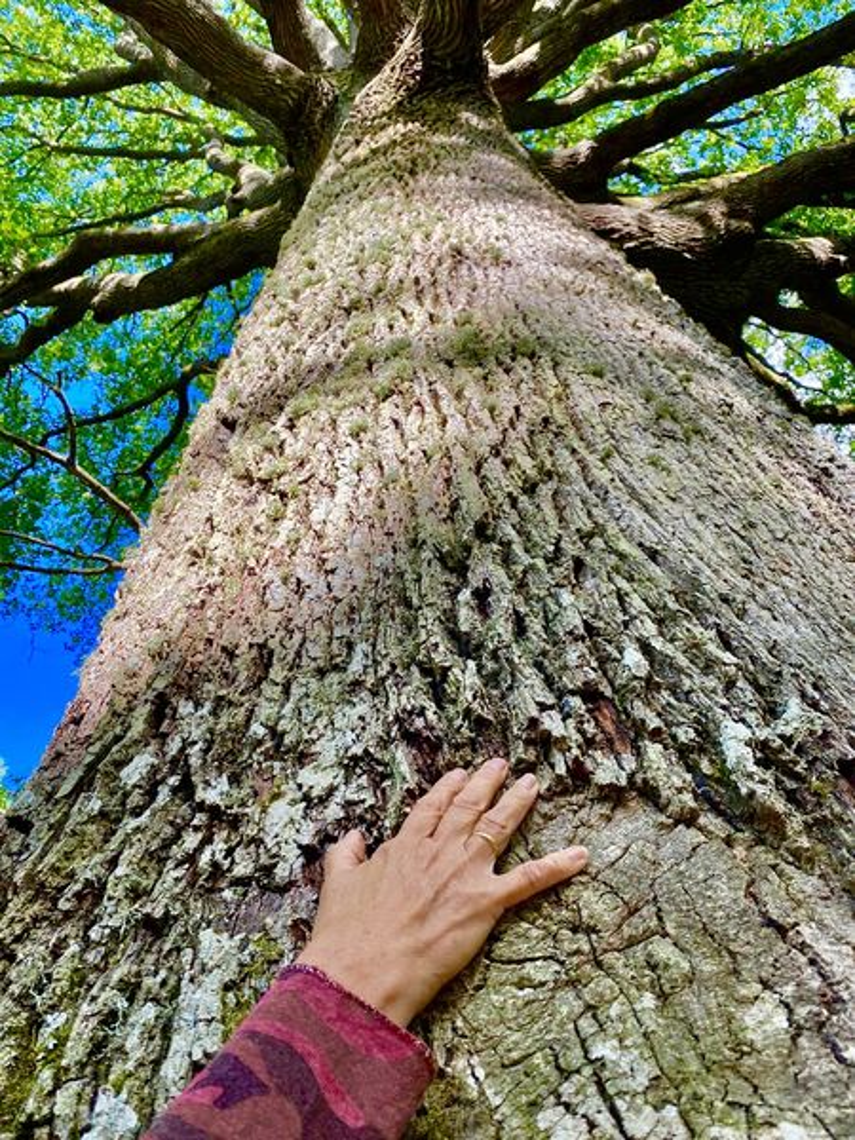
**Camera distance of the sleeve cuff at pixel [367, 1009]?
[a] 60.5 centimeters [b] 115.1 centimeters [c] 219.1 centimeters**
[a]

